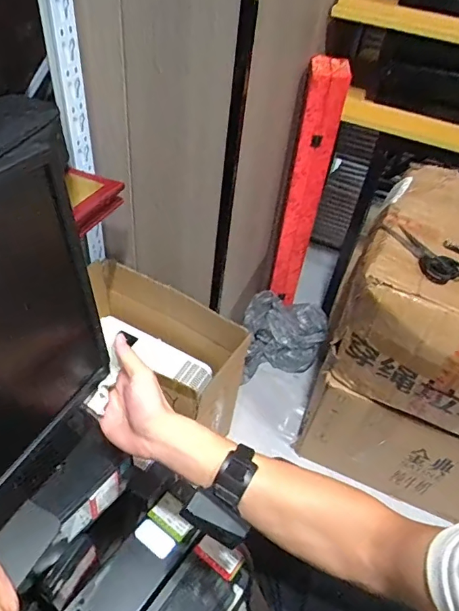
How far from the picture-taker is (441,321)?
29.31 inches

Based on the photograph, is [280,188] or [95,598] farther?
[280,188]

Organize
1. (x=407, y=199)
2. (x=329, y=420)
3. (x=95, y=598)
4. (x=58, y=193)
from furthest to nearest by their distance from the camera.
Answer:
1. (x=329, y=420)
2. (x=407, y=199)
3. (x=95, y=598)
4. (x=58, y=193)

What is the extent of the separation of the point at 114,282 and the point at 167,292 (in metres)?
0.155

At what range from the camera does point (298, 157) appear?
1.063 meters

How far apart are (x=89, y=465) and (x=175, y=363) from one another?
44.8cm

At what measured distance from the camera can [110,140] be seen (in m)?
0.861

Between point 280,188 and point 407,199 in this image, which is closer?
point 407,199

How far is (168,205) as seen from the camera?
35.38 inches

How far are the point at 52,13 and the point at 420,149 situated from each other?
849mm

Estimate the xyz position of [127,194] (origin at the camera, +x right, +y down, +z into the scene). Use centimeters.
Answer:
(-20.7, -22.3, 92.5)

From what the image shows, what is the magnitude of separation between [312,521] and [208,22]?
65.4 cm

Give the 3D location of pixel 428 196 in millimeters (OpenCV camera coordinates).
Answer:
(441, -242, 1040)

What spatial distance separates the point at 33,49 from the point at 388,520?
0.917 metres

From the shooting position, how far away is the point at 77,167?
86.5cm

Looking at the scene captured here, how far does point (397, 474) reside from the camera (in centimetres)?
105.5

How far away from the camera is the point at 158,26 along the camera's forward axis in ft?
2.279

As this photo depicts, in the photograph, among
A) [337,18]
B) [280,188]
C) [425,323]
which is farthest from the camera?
[337,18]

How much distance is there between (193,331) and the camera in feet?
3.379

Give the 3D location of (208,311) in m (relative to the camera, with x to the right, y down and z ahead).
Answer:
(-0.045, 0.013, 0.958)

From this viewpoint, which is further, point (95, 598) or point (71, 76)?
point (71, 76)

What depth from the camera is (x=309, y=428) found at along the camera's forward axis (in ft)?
3.578

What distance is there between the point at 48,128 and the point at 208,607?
790 mm
